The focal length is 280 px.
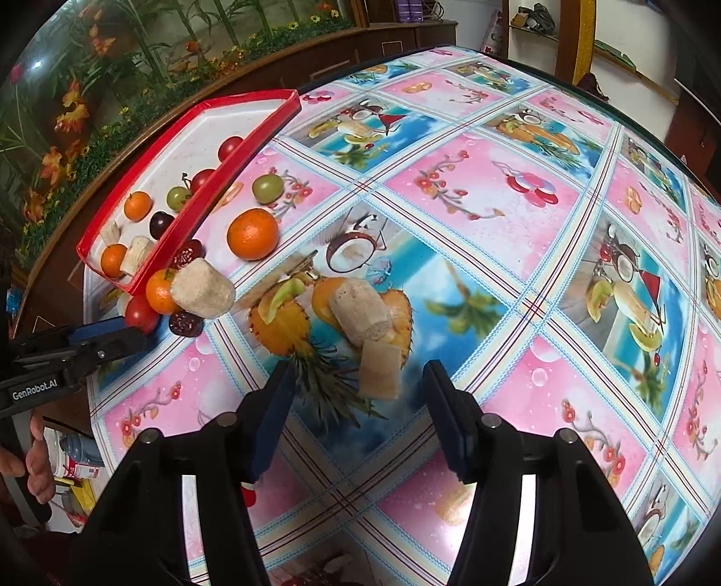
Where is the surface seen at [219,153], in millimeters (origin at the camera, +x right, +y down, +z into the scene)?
(-137, -144, 225)

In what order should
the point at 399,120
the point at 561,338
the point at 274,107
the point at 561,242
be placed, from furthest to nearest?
the point at 274,107 → the point at 399,120 → the point at 561,242 → the point at 561,338

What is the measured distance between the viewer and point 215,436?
0.066 m

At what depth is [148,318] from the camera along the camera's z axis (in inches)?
6.20

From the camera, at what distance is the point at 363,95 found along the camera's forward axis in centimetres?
28.0

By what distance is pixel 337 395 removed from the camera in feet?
0.432

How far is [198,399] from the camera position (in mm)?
141

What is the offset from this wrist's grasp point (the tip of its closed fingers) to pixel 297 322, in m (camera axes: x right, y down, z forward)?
(-0.035, -0.022, 0.026)

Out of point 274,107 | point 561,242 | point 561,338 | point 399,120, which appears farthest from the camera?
point 274,107

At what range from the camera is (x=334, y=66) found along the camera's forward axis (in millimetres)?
893

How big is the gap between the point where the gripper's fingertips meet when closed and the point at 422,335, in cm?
3.8

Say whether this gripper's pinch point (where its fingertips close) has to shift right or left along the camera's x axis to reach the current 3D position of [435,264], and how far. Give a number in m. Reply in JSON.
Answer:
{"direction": "right", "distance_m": 0.045}

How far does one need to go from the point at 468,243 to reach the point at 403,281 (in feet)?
0.161

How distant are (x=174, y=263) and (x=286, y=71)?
1048mm

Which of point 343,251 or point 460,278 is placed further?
point 343,251

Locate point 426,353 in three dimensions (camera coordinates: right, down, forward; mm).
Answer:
(35, 28, 134)

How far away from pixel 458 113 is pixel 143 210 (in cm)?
36.2

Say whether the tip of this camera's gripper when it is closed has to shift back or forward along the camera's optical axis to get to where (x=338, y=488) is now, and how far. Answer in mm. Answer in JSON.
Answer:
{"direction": "back", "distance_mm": 20}

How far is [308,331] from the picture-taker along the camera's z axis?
0.151 meters

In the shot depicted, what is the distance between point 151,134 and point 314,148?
0.805m

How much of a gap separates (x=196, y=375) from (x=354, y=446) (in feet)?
0.351

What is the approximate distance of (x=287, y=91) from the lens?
26.3cm

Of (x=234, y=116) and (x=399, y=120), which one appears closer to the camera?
(x=399, y=120)

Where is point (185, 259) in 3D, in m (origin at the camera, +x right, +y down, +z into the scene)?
(-0.129, -0.028, 0.179)

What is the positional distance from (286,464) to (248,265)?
0.427ft

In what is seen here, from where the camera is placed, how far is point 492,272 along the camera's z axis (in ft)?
0.485

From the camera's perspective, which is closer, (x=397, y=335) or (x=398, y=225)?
(x=397, y=335)
